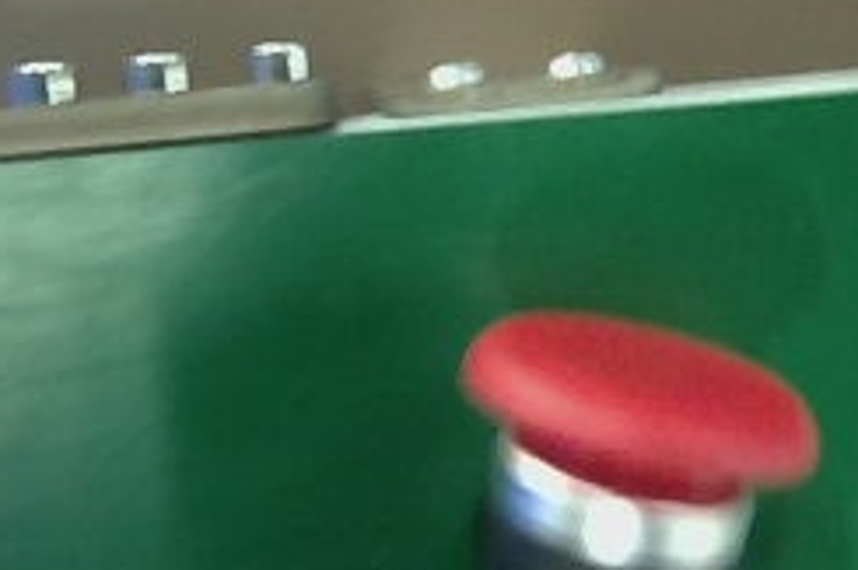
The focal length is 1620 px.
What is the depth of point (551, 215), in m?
0.223
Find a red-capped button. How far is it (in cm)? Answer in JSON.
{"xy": [642, 410], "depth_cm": 19.9}
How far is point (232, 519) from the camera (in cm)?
22.6
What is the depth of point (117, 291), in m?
0.223
